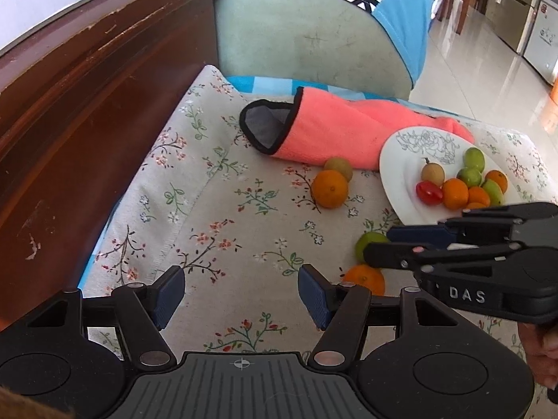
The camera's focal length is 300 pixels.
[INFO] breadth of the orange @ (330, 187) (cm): 3
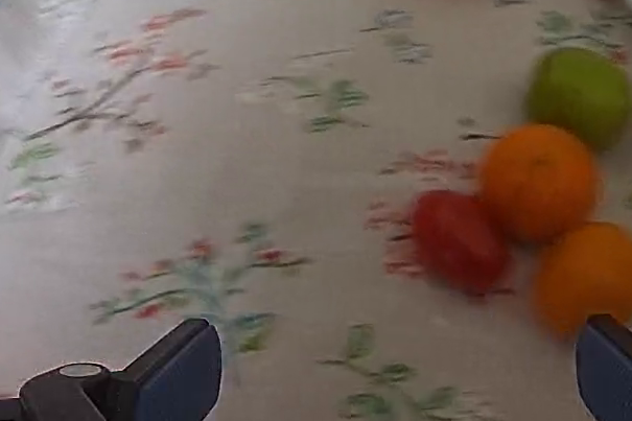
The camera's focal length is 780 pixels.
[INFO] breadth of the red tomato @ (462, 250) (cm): 2
